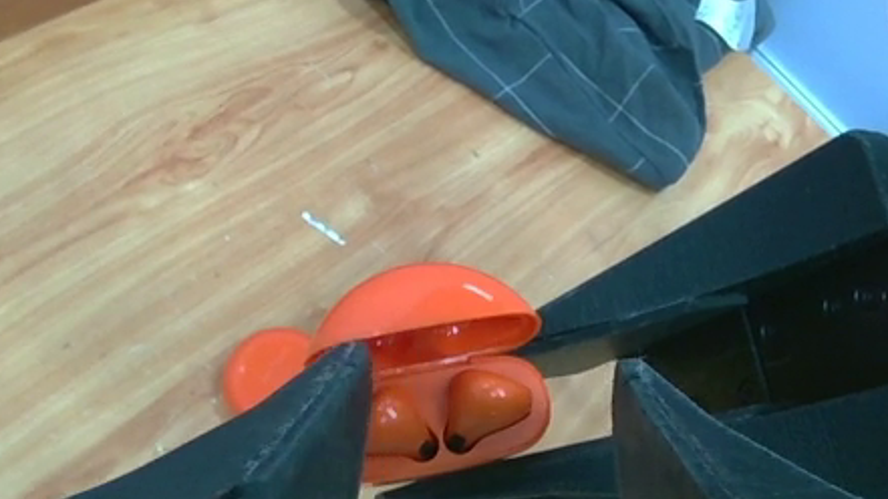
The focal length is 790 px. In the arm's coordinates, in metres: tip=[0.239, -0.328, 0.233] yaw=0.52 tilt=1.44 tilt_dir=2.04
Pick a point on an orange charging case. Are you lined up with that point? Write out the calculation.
Orange charging case: at (439, 324)
Going straight down, the gripper lands at: (471, 386)
Gap right in the picture ≈ -0.010 m
Gap up in the picture ≈ 0.007 m
Picture right, in the arm's axes = (cos(yaw), sin(yaw)) = (cos(0.52), sin(0.52)) = (0.868, 0.497)
Picture up, in the arm's axes = (-sin(yaw), cos(yaw)) = (-0.497, 0.868)
Move = gap right × picture right + gap up × picture up = -0.010 × (0.868, 0.497) + 0.007 × (-0.497, 0.868) = (-0.012, 0.001) m
New position = tip + move = (0.239, -0.328) + (-0.012, 0.001) = (0.227, -0.327) m
Distance to move = √((-0.012)² + 0.001²) = 0.012 m
Lined up (within 0.02 m)? 0.012 < 0.02, so yes
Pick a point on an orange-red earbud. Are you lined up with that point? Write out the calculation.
Orange-red earbud: at (488, 401)
Going straight down, the gripper lands at: (471, 386)
Gap right in the picture ≈ 0.004 m
Gap up in the picture ≈ -0.003 m
Picture right, in the arm's axes = (cos(yaw), sin(yaw)) = (cos(0.52), sin(0.52)) = (0.868, 0.497)
Picture up, in the arm's axes = (-sin(yaw), cos(yaw)) = (-0.497, 0.868)
Move = gap right × picture right + gap up × picture up = 0.004 × (0.868, 0.497) + (-0.003) × (-0.497, 0.868) = (0.005, -0.001) m
New position = tip + move = (0.239, -0.328) + (0.005, -0.001) = (0.244, -0.329) m
Distance to move = √(0.005² + (-0.001)²) = 0.005 m
Lined up (within 0.02 m)? 0.005 < 0.02, so yes
